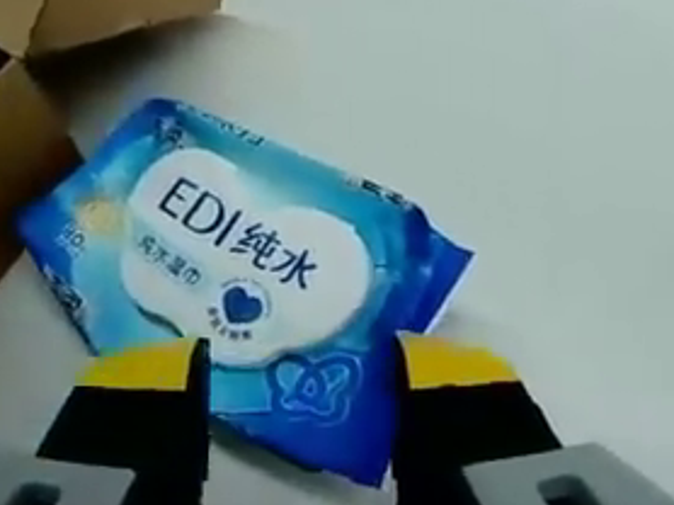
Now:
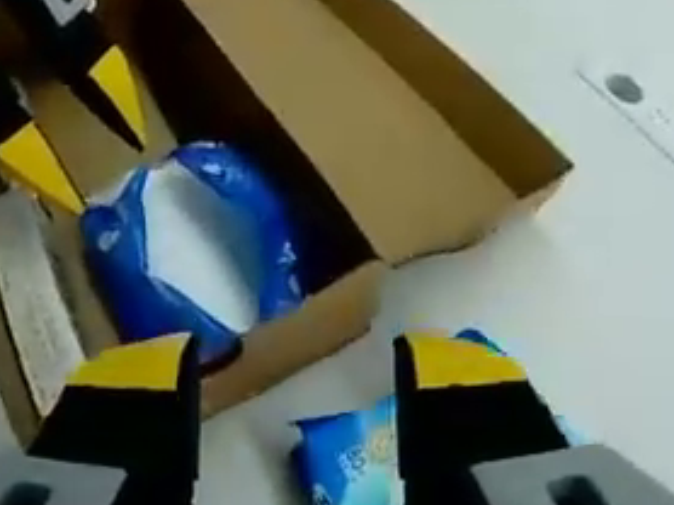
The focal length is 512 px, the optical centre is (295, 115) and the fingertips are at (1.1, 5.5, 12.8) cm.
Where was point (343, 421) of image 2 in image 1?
[47, 204]
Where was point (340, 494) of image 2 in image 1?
[69, 270]
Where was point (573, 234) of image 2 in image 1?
[272, 13]
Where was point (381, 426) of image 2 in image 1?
[88, 200]
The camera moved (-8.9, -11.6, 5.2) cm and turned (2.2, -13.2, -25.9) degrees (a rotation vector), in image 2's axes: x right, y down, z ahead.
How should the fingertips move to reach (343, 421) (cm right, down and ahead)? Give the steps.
Same point in image 1: (47, 204)
Lens distortion: too large to triangulate
Depth: about 17.9 cm
Right of the camera: about 1.9 cm
Down from the camera: about 12.3 cm
Offset = (right, down, depth) - fingertips = (1.9, 12.3, 17.9) - (1.1, 5.5, 12.8) = (0.8, 6.8, 5.1) cm
If I closed now, would that point be between the fingertips? no
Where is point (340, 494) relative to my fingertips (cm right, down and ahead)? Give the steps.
Same point in image 1: (69, 270)
Lens distortion: too large to triangulate
Depth: about 16.3 cm
Right of the camera: about 1.8 cm
Down from the camera: about 15.1 cm
Offset = (right, down, depth) - fingertips = (1.8, 15.1, 16.3) - (1.1, 5.5, 12.8) = (0.7, 9.6, 3.5) cm
If I closed now, would that point be between the fingertips? no
